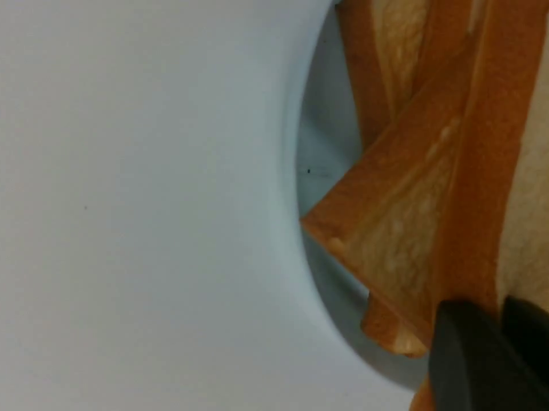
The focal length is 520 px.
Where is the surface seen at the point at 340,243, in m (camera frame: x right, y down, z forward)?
(0.015, 0.009, 0.115)

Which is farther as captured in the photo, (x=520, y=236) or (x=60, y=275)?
(x=60, y=275)

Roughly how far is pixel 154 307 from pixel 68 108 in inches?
2.41

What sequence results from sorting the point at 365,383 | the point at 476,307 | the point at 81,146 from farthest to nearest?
the point at 365,383 → the point at 81,146 → the point at 476,307

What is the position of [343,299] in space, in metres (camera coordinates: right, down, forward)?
(0.024, 0.032, 0.176)

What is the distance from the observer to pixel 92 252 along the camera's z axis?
142 millimetres

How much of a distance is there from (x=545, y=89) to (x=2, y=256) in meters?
0.134

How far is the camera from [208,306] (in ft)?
0.534

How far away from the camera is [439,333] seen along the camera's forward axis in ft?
0.364

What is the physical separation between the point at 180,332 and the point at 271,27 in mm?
96

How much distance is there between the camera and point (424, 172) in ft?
0.377

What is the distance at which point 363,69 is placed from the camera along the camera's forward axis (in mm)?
147

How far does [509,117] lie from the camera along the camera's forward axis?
0.349 feet

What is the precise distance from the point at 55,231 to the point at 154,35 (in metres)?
0.058

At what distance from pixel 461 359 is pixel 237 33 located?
0.105 m

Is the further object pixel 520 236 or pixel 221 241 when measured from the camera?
pixel 221 241

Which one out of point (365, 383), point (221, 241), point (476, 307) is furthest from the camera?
point (365, 383)

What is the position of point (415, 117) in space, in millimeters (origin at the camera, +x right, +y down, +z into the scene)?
(33, -21, 121)

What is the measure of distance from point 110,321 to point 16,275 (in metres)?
0.029

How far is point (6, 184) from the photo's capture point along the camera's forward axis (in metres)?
0.128

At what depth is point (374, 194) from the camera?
0.382 ft

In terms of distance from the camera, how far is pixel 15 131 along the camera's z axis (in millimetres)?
127

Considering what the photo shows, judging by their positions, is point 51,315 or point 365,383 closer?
point 51,315
